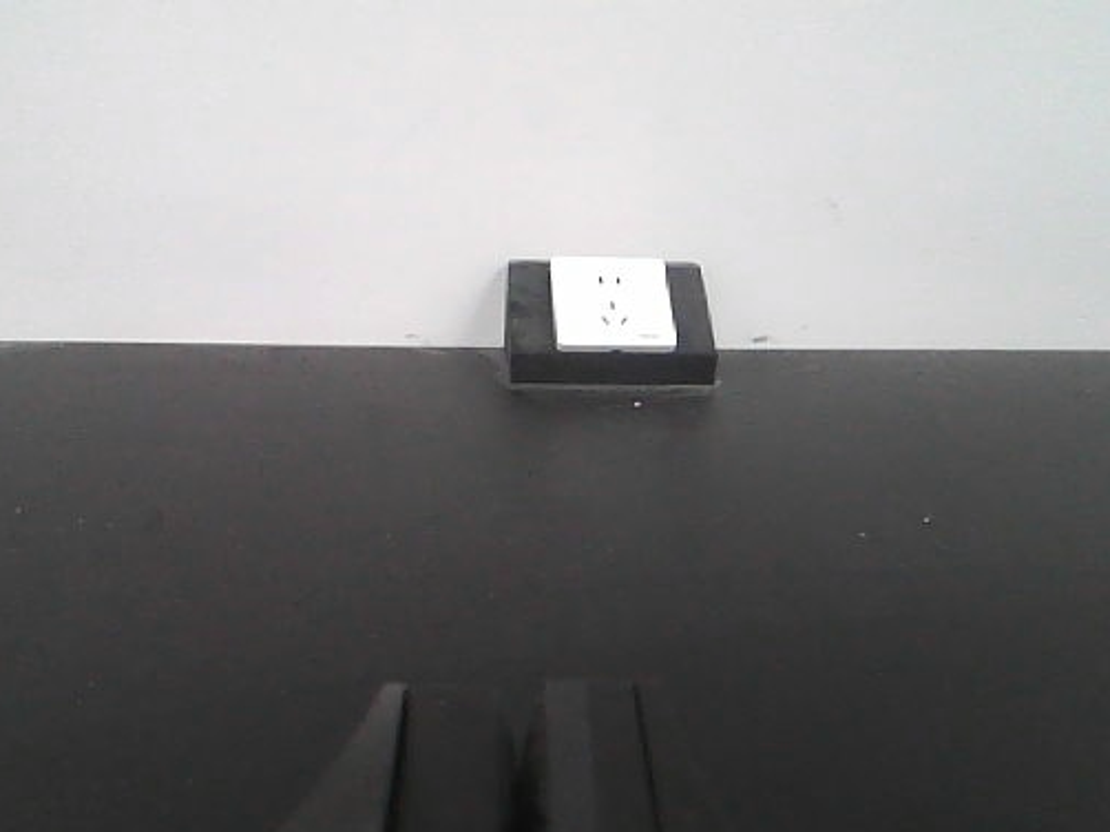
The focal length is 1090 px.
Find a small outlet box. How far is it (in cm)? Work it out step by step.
Position in the image: (593, 359)
Edges: (507, 323), (710, 323)
Span in pixels = 710 - 507 = 203 px
Physical span ≈ 14.5 cm
Depth = focal length × physical span / span in pixels = 1090 × 14.5 / 203 = 77.9 cm
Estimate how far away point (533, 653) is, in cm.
44.4
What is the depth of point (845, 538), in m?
0.551
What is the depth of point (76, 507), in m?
0.554
